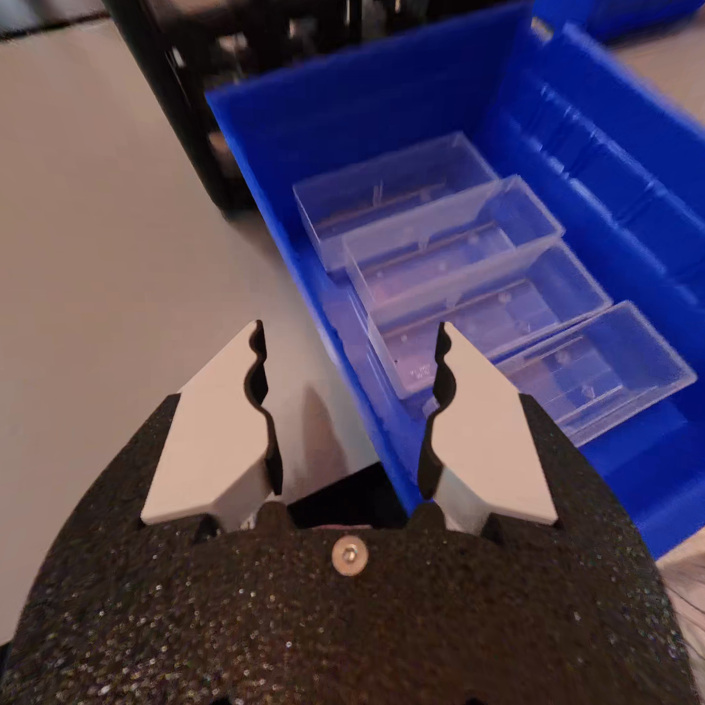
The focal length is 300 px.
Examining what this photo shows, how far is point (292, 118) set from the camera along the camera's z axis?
0.603ft

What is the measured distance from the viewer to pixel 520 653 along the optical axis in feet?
0.132

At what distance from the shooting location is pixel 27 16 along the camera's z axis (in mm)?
355

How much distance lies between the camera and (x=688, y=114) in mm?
300

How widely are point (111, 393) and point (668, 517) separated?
322 mm

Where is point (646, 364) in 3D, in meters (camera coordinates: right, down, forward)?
(0.182, 0.007, 0.183)

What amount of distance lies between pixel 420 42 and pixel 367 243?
117 millimetres

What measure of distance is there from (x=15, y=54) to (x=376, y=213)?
1.506 feet

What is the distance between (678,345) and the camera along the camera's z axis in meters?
0.176

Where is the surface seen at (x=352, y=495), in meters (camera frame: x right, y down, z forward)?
(0.000, 0.090, 0.185)

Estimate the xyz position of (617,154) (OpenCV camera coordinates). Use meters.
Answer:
(0.156, -0.116, 0.174)

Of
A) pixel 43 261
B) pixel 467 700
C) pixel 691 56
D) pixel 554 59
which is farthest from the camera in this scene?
pixel 691 56

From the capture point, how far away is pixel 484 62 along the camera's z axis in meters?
0.200

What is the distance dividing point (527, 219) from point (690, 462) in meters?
0.176

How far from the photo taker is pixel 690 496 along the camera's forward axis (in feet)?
0.463

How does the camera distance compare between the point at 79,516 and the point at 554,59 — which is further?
the point at 554,59

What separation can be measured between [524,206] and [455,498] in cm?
22.7

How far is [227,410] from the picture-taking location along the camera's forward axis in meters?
0.083

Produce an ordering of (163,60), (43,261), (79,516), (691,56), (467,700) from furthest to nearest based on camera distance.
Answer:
(691,56)
(43,261)
(163,60)
(79,516)
(467,700)

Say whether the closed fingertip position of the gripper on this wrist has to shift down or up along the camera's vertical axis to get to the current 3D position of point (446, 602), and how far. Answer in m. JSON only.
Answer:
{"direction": "down", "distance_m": 0.052}

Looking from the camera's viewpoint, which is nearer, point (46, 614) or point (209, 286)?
point (46, 614)

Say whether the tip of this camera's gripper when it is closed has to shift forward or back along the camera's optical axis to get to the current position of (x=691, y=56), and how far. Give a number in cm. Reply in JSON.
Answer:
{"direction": "forward", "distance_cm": 18.0}

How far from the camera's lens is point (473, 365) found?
0.336 feet

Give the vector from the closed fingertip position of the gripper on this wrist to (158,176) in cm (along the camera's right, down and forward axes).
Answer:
(-17.8, -14.7, 11.9)

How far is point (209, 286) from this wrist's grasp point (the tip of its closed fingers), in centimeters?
14.3

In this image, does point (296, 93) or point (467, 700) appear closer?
point (467, 700)
